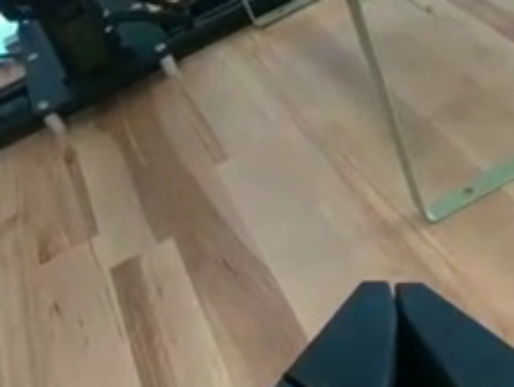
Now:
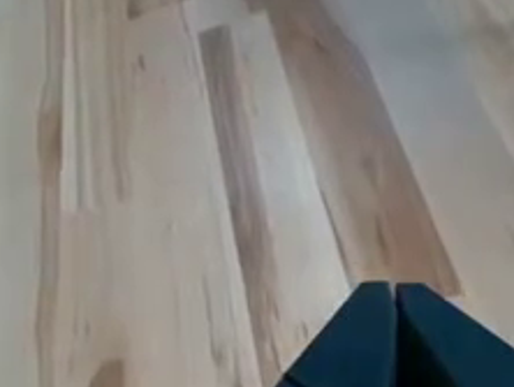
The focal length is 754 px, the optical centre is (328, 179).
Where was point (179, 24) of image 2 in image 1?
[91, 262]
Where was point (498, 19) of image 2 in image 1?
[388, 215]
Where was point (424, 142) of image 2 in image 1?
hidden
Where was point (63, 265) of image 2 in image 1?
out of view
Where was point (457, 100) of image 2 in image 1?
hidden
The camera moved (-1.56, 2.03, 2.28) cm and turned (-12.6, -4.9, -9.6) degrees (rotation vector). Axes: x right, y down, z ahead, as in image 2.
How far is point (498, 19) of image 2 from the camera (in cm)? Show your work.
Same point in image 1: (388, 215)
Lens distortion: small
With the camera's turn undone = (388, 215) rotated by (12.6, 4.9, 9.6) degrees = (462, 63)
Shift in y = 63 − 19 = 44 px
Pixels from centre = 63 − 179 = -116 px
Depth = (focal length × move down − pixels from centre × move ahead) ÷ shift = (754 × 2.03 − (-116) × 2.28) ÷ 44 = (1530.62 − (-264.48)) ÷ 44 = 1795.1 ÷ 44 = 40.8 cm
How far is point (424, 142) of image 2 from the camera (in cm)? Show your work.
Same point in image 1: hidden, so can't triangulate
Depth ≈ 35.7 cm
